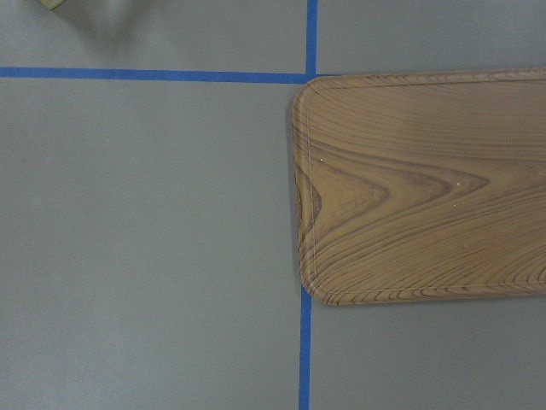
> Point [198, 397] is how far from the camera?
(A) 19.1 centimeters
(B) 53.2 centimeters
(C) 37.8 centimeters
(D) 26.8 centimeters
(C) 37.8 centimeters
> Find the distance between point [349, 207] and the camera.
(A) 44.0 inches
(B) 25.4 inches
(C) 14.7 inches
(C) 14.7 inches
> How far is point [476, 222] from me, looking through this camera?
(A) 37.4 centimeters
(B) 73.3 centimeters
(A) 37.4 centimeters
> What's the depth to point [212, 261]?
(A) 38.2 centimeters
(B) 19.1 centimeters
(A) 38.2 centimeters
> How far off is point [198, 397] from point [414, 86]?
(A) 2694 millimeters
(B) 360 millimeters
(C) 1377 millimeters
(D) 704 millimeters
(B) 360 millimeters
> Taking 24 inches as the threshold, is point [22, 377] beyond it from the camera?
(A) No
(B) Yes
(A) No
